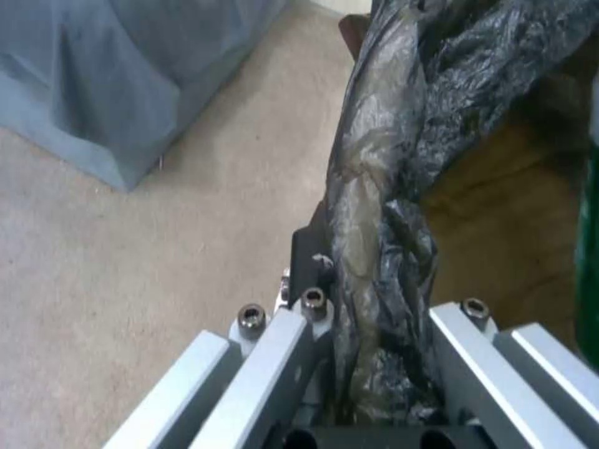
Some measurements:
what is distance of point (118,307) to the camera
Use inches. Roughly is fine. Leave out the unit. 19
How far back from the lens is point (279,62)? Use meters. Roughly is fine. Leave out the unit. 0.84
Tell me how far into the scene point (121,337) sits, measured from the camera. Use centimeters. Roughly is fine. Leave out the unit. 46
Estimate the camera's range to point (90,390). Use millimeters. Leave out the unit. 422
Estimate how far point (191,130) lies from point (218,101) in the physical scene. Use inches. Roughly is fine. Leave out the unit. 4
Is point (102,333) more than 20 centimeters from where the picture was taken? Yes.
